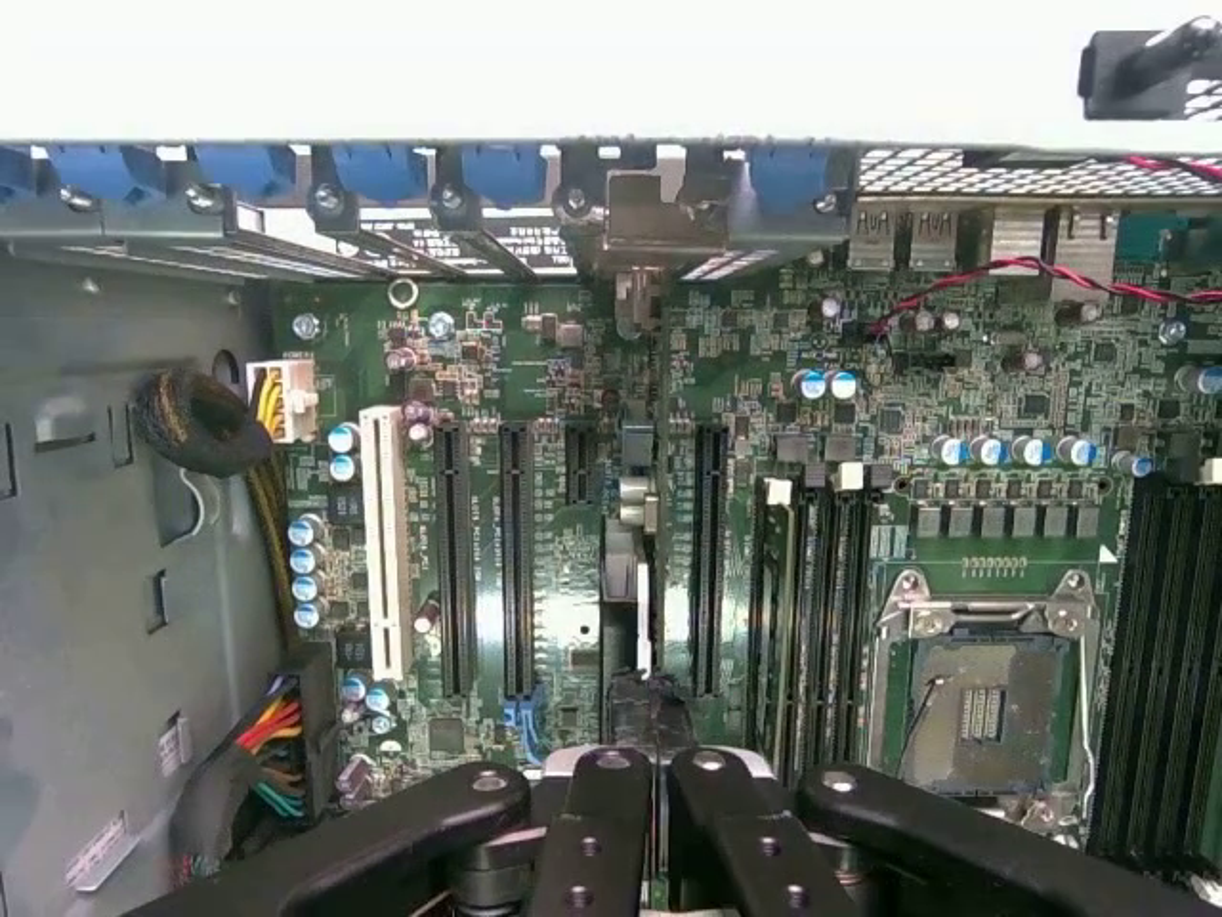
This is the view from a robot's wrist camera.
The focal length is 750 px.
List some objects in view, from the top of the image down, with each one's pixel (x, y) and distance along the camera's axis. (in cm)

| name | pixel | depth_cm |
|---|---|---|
| blue plastic clip | [254, 172] | 11.1 |
| blue plastic clip | [377, 172] | 10.9 |
| blue plastic clip | [510, 174] | 11.0 |
| blue plastic clip | [130, 174] | 11.0 |
| blue plastic clip | [789, 178] | 11.0 |
| blue silver capacitor | [810, 384] | 22.7 |
| black expansion slot | [581, 436] | 23.1 |
| black memory slot | [516, 438] | 23.1 |
| blue silver capacitor | [344, 438] | 22.9 |
| black memory slot | [711, 442] | 23.0 |
| blue silver capacitor | [342, 469] | 23.0 |
| white PCI slot | [382, 470] | 22.5 |
| blue silver capacitor | [306, 530] | 23.2 |
| black expansion slot | [453, 549] | 24.1 |
| green motherboard | [902, 551] | 24.4 |
| blue silver capacitor | [306, 589] | 23.6 |
| blue silver capacitor | [306, 616] | 23.7 |
| blue silver capacitor | [354, 688] | 24.2 |
| black expansion slot | [1158, 757] | 25.6 |

